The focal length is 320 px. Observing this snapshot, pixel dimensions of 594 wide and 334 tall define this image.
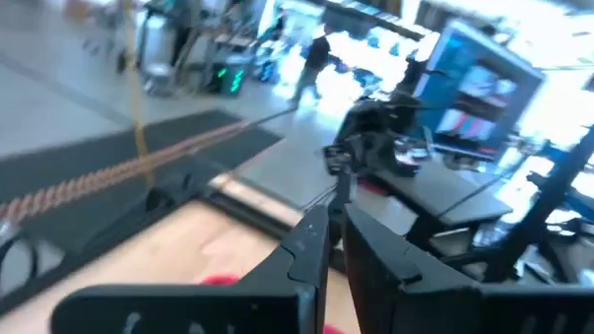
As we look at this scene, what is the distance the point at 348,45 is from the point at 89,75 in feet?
11.228

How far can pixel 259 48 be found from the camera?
5086 mm

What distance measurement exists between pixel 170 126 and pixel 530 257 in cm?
307.8

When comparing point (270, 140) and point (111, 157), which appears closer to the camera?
point (111, 157)

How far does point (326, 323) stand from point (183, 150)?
8.402 ft

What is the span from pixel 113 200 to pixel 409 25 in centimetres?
428.6

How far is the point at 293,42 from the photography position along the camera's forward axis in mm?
5011

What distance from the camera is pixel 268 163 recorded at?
3.286 metres

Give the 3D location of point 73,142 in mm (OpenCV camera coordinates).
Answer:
(-1654, -182, 2390)

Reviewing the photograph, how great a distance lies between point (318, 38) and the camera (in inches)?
192.12

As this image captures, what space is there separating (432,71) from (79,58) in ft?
14.766

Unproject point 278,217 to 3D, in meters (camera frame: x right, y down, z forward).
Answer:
(-0.051, 0.138, 0.879)

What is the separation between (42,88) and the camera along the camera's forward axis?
2998 mm

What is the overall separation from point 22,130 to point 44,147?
269 mm

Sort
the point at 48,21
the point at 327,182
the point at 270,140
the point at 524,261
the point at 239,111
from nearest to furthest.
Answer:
the point at 524,261 < the point at 327,182 < the point at 270,140 < the point at 239,111 < the point at 48,21

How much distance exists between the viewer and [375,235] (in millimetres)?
82

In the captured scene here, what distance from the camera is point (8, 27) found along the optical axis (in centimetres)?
403.0

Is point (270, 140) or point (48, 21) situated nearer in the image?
point (270, 140)

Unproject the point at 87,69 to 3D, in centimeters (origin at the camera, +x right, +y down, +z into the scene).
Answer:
(-246.6, -114.7, 379.6)

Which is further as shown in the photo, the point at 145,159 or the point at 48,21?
the point at 48,21

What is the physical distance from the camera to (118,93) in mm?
3529

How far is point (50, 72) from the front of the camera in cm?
337.1

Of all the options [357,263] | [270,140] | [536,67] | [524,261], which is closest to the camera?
[357,263]
